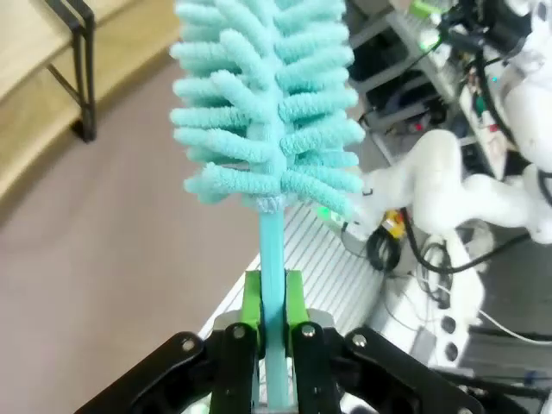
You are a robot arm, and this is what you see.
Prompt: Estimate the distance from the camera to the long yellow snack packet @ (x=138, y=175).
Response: There isn't a long yellow snack packet in this view.

Prompt: Kindly provide the distance between the surface at (x=12, y=212) and the surface at (x=19, y=128).
Response: Somewhere around 19.6 cm.

Prompt: Roughly how far is the duster @ (x=268, y=113) from the surface at (x=390, y=282) in the actual scene?
Response: Estimated: 104.5 cm.

Prompt: Say the depth of the surface at (x=488, y=166).
Response: Estimated at 156.0 cm.

